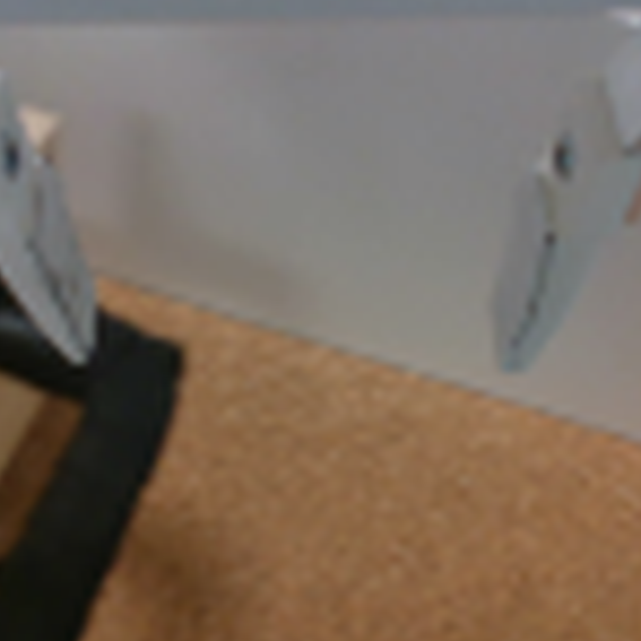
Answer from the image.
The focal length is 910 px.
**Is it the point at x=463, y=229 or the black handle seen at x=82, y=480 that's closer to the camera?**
the black handle seen at x=82, y=480

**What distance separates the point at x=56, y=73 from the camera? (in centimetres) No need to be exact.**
44 centimetres

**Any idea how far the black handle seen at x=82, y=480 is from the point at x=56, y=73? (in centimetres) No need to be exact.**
25 centimetres

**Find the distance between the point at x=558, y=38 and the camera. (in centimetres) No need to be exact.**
37 centimetres

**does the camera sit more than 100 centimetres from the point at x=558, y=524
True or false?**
false

